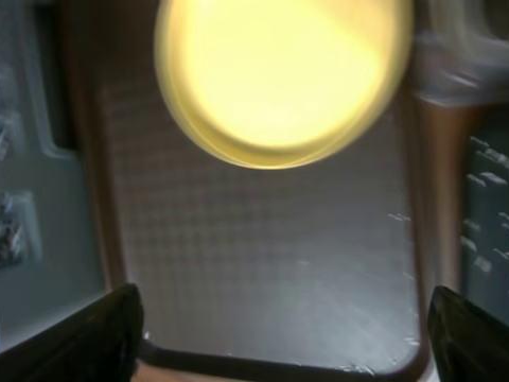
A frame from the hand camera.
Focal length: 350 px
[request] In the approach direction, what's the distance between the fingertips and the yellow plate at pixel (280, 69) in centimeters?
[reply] 20.5 cm
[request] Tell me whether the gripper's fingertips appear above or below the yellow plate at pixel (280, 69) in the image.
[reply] below
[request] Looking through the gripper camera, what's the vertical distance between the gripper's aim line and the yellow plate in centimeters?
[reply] 4.5 cm up
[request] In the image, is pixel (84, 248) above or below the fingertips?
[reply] above
